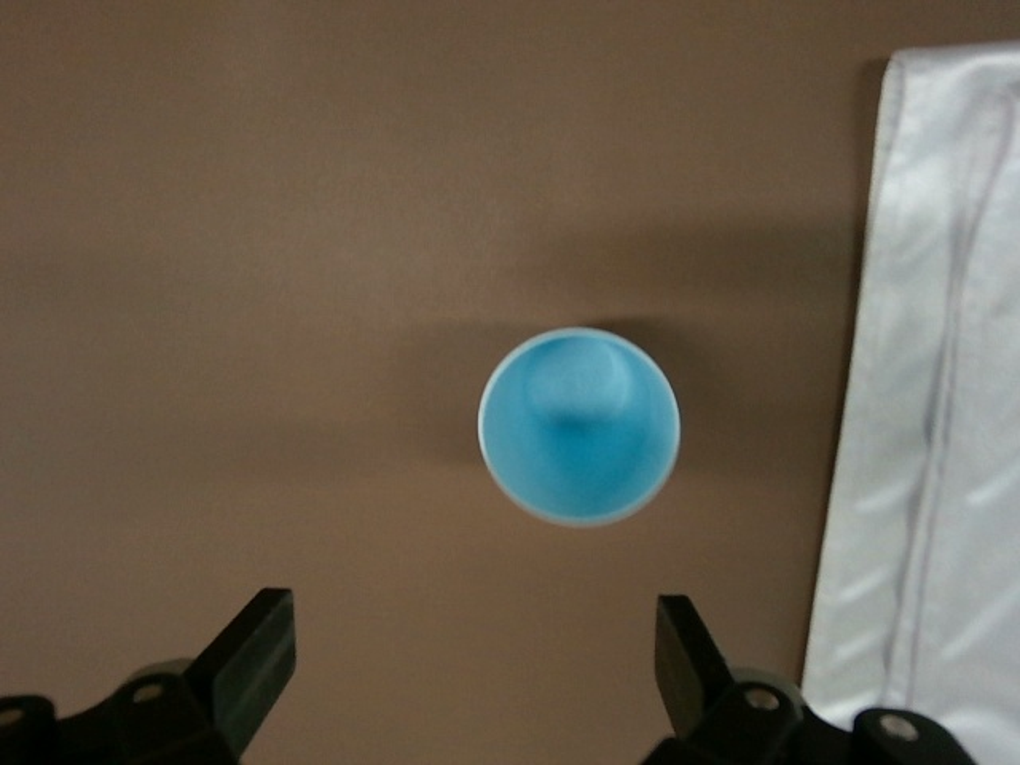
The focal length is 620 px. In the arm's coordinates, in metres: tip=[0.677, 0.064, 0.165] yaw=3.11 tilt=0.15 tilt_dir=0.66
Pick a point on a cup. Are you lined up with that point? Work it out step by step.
Cup: pixel (579, 427)
Spot straight below the gripper: (531, 449)
Offset right in the picture: about 0.025 m
Offset up in the picture: about 0.014 m
Picture right, in the arm's axes = (cos(yaw), sin(yaw)) = (cos(3.11), sin(3.11)) = (-1.000, 0.032)
Picture up, in the arm's axes = (-sin(yaw), cos(yaw)) = (-0.032, -1.000)
Move = offset right * picture right + offset up * picture up = 0.025 * (-1.000, 0.032) + 0.014 * (-0.032, -1.000) = (-0.025, -0.013) m
New position = tip + move = (0.677, 0.064) + (-0.025, -0.013) = (0.652, 0.051) m
Length of the move = sqrt((-0.025)^2 + (-0.013)^2) = 0.028 m
Lined up (within 0.02 m)? 0.028 >= 0.02, so no
